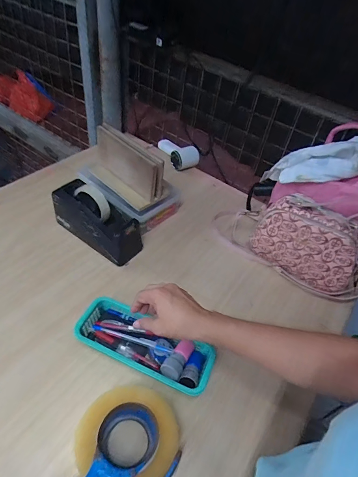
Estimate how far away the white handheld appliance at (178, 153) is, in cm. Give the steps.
Opposite edges: (157, 146), (200, 156)
True size across the line of sight ≈ 13.5 cm
Size in the image = √((200 - 157)² + (156 - 146)²) = 44 px
Focal length ≈ 320 px
Distance from the camera = focal length × true size / size in the image = 320 × 13.5 / 44 = 98.2 cm
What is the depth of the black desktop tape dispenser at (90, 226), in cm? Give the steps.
Opposite edges: (54, 190), (139, 252)
True size across the line of sight ≈ 22.7 cm
Size in the image = √((139 - 54)² + (252 - 190)²) = 105 px
Distance from the camera = focal length × true size / size in the image = 320 × 22.7 / 105 = 69.2 cm
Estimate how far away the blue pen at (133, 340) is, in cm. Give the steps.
Opposite edges: (93, 326), (172, 351)
True size across the line of sight ≈ 13.5 cm
Size in the image = √((172 - 93)² + (351 - 326)²) = 83 px
Distance from the camera = focal length × true size / size in the image = 320 × 13.5 / 83 = 52.0 cm
